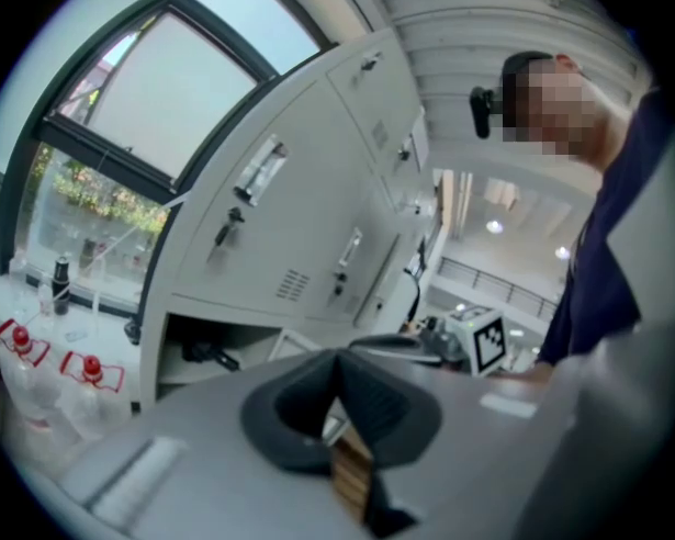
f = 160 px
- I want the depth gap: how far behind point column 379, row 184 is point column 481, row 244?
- 433.3 centimetres more distance.
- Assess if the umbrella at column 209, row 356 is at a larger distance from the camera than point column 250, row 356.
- no
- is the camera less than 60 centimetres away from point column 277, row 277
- yes
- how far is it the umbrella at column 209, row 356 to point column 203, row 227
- ~35.0 centimetres
